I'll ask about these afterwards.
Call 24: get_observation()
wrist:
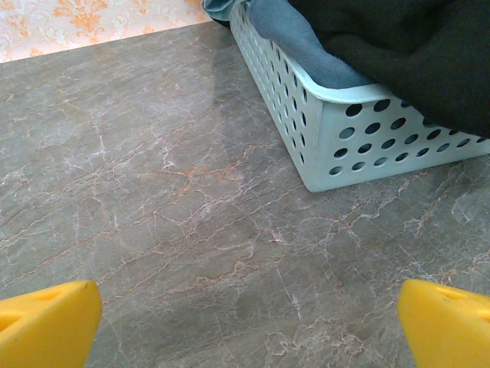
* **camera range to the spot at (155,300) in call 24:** 16.2 cm.
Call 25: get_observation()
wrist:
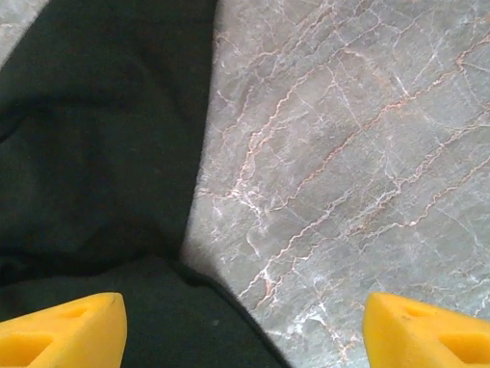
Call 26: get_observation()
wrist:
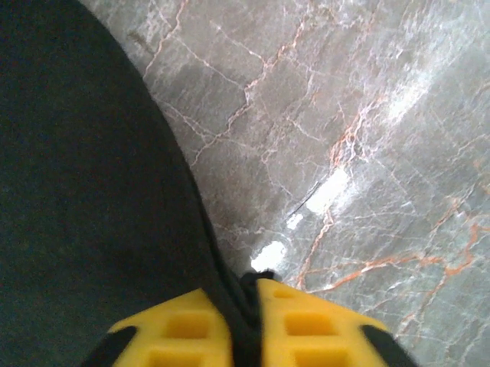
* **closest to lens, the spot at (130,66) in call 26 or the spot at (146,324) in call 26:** The spot at (146,324) in call 26.
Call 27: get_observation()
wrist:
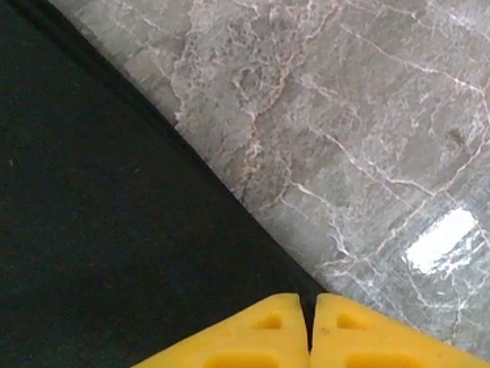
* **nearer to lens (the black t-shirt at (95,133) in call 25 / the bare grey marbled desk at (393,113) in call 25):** The bare grey marbled desk.
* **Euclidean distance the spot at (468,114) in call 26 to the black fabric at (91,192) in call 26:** 14.3 cm.
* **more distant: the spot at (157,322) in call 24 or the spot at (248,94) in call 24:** The spot at (248,94) in call 24.
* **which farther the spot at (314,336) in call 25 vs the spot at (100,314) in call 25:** The spot at (314,336) in call 25.
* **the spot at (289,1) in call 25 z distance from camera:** 17.8 cm.
